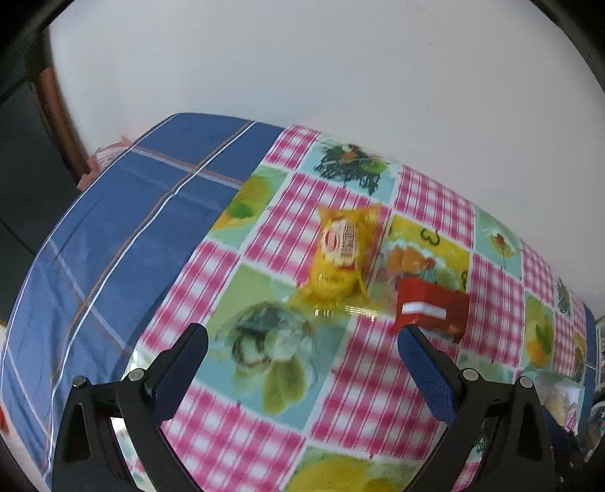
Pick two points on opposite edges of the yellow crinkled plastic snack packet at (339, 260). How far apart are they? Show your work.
True span ≈ 7.8 cm
Opposite edges: (334, 301), (347, 209)
Span in the image = sqrt((347 - 334)^2 + (301 - 209)^2) = 93 px
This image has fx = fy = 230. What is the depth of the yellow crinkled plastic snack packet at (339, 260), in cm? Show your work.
Distance = focal length * true span / span in the image = 230 * 7.8 / 93 = 19.3 cm
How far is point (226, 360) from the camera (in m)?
0.175
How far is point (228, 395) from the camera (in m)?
0.160
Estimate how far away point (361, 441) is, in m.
0.149
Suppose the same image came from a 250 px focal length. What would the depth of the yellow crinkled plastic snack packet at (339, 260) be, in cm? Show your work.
Distance = focal length * true span / span in the image = 250 * 7.8 / 93 = 21.0 cm
